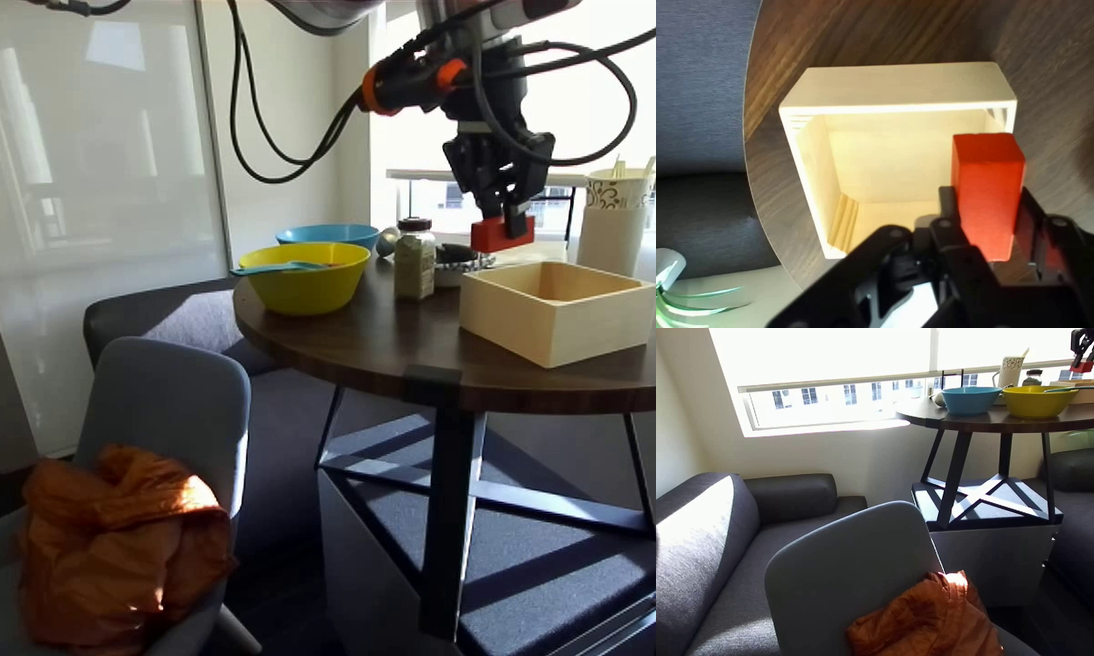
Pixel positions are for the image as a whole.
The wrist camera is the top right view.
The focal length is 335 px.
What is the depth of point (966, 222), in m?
0.156
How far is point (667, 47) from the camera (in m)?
0.805
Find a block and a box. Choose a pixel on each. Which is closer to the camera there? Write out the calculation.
Block: pixel (988, 187), depth ≈ 14.8 cm
Box: pixel (899, 89), depth ≈ 20.0 cm
Depths: 14.8 < 20.0
Answer: block
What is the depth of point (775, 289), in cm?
108.9
